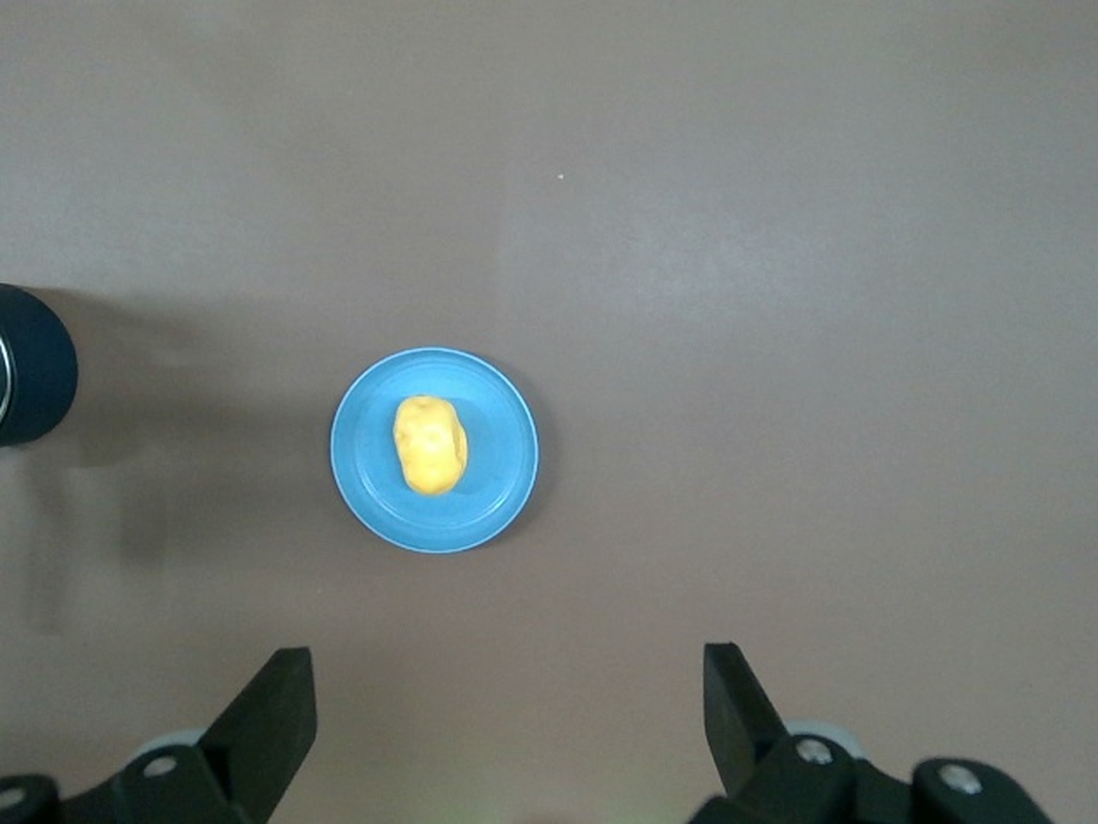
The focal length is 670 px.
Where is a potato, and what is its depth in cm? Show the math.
Location: (428, 442)
Edges: (419, 394), (444, 493)
Span in pixels = sqrt((444 - 419)^2 + (493 - 394)^2) = 102 px
Physical span ≈ 9.3 cm
Depth = focal length * physical span / span in pixels = 670 * 9.3 / 102 = 61.1 cm
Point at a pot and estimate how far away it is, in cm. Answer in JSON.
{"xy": [26, 364], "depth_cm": 57.5}
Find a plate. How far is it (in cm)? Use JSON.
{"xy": [500, 481], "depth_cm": 64.7}
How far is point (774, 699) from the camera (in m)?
0.676
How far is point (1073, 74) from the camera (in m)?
0.589
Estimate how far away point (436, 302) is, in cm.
63.5
